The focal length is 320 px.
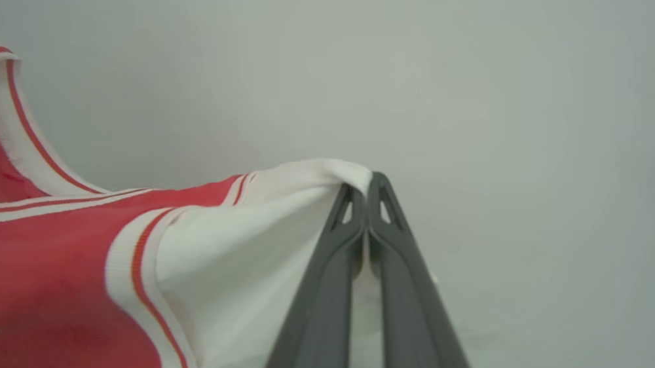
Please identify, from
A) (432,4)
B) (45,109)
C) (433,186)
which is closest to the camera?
(432,4)

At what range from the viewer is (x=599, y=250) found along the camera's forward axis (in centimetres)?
39.3

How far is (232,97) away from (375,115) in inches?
7.58

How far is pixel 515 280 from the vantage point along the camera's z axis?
441 mm

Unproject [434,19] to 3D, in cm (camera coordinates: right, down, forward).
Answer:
(12.2, -18.9, 34.3)

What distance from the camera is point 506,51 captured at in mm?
333

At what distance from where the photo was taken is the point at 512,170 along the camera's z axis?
381 mm

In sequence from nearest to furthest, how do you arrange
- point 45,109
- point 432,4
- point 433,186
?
point 432,4 < point 433,186 < point 45,109

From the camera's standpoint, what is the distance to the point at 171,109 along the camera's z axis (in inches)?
18.18

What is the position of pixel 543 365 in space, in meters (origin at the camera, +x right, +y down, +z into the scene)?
(0.353, 0.301, 0.495)

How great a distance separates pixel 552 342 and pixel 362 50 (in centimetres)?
52.7

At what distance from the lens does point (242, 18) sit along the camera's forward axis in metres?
0.387

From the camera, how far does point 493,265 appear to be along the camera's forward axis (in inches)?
17.28

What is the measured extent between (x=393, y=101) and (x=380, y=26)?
0.090 metres

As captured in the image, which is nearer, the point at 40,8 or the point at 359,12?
the point at 359,12

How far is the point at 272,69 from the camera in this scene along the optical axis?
15.84 inches

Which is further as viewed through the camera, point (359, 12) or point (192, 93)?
point (192, 93)

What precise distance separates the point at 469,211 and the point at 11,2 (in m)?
0.708

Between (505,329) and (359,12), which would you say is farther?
(505,329)

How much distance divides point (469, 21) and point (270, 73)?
24.7 cm

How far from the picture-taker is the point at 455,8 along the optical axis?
1.093 ft

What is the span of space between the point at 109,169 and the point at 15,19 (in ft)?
0.817

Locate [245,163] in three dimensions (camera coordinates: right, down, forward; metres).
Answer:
(-0.115, -0.031, 0.468)
